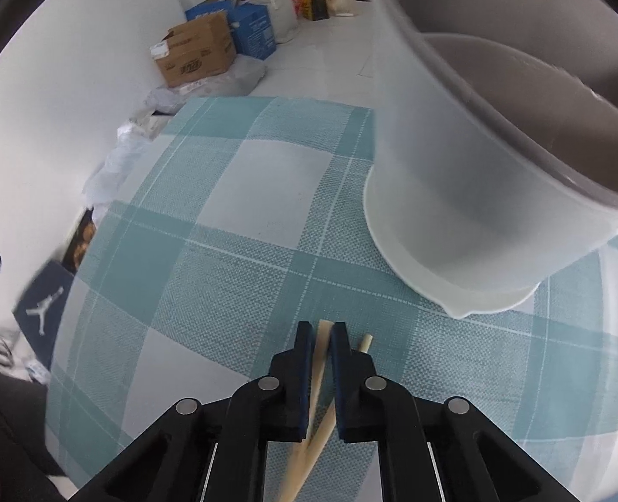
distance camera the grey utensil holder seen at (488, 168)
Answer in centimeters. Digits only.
4

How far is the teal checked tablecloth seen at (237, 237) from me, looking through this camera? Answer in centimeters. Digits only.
15

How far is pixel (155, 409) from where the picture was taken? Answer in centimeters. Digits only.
12

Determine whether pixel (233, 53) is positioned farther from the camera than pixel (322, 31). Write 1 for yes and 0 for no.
0

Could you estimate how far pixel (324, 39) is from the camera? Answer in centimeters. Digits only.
105

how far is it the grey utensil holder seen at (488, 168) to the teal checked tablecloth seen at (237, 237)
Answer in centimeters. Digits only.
13

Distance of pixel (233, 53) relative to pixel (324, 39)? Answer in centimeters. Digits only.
54

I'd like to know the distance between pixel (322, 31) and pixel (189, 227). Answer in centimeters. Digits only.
153

